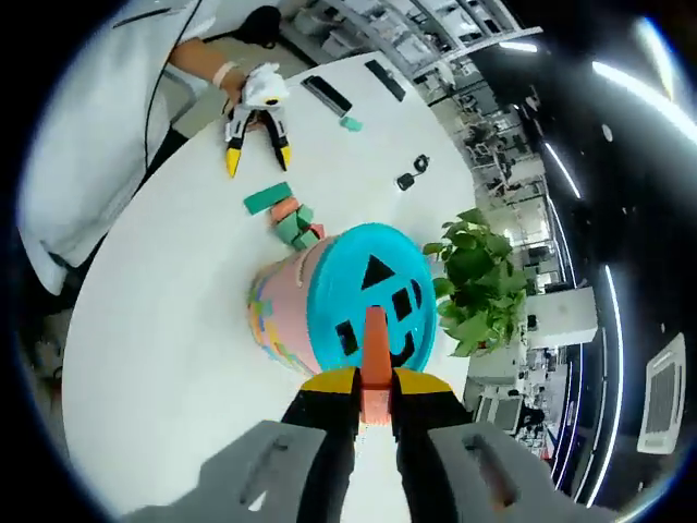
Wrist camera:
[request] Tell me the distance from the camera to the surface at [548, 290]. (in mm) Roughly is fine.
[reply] The depth is 4441 millimetres.
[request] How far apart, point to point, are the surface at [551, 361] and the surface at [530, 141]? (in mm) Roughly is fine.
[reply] Looks like 5305 millimetres.
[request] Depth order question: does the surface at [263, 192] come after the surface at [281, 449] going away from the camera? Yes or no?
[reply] Yes.
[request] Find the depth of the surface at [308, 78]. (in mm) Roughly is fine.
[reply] 466 millimetres or so.
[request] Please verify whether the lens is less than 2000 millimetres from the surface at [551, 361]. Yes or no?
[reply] No.
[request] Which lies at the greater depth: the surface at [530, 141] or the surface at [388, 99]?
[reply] That's the surface at [530, 141].
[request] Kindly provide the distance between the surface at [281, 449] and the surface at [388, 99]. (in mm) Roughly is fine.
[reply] Roughly 1101 millimetres in a straight line.
